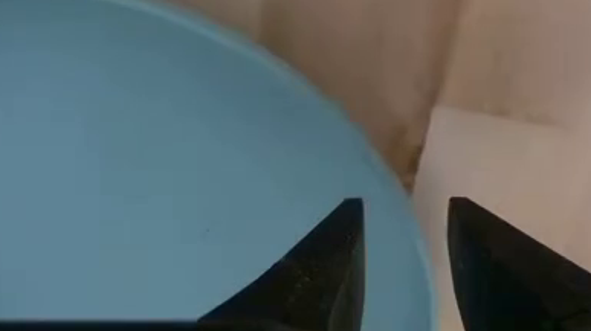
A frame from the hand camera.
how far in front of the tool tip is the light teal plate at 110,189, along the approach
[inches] 1.0 inches
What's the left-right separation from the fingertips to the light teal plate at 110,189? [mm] left by 81 millimeters
